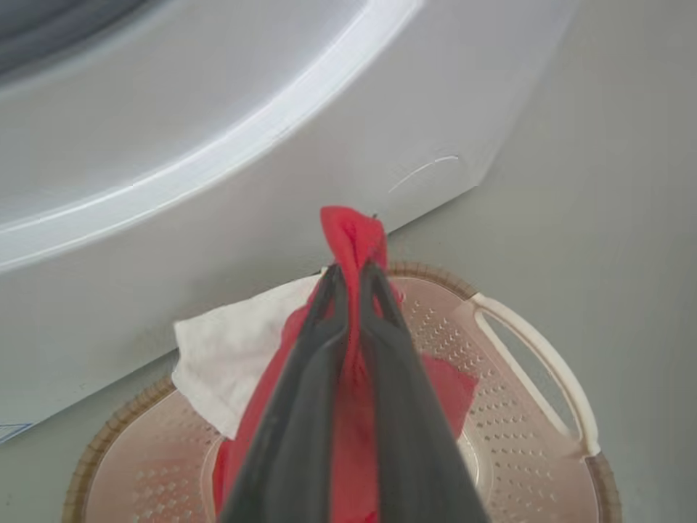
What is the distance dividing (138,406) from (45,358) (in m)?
0.100

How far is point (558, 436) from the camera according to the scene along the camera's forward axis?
0.803ft

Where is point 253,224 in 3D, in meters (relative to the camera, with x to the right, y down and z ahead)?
(-0.068, -0.026, 0.259)

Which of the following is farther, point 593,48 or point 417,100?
point 593,48

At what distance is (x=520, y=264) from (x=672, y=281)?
183mm

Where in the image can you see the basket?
(539, 348)

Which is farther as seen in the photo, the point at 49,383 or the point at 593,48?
the point at 593,48

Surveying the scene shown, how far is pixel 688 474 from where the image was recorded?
0.337 m

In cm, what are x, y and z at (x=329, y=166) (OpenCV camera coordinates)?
(-1.3, -6.5, 24.5)

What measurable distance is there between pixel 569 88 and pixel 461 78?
0.438m

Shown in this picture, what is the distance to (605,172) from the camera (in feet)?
1.551

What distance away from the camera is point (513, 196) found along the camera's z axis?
0.470 metres

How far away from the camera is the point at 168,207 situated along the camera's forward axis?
0.207 meters

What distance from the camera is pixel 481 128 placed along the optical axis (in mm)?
296

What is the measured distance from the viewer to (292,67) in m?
0.186

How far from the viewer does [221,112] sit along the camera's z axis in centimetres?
19.0

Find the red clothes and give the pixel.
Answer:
(351, 232)

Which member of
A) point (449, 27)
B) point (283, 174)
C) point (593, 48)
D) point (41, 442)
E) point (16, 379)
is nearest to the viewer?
point (449, 27)

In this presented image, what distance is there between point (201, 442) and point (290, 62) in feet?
1.057
